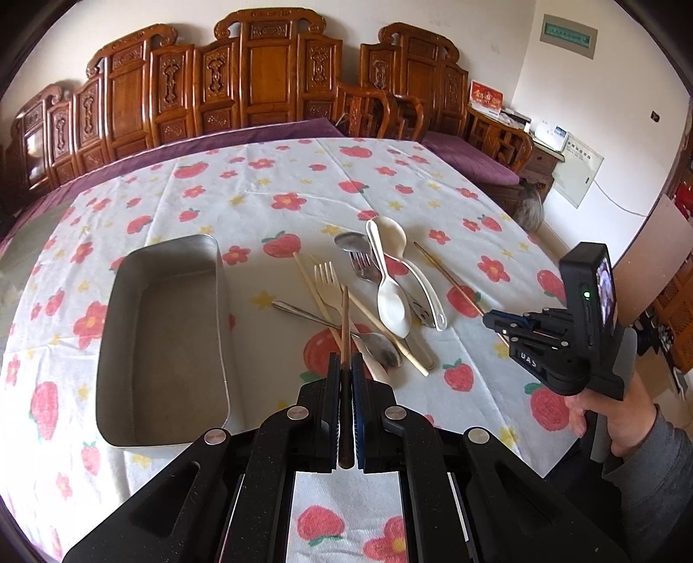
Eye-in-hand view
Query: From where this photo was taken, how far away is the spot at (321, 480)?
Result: 172 mm
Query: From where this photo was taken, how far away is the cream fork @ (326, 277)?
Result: 305 mm
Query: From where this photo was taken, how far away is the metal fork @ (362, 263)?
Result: 320 mm
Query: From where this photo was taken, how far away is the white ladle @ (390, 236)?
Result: 347 mm
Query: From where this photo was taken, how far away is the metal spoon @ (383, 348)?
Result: 250 mm
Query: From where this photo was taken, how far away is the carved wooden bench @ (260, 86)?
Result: 899 mm
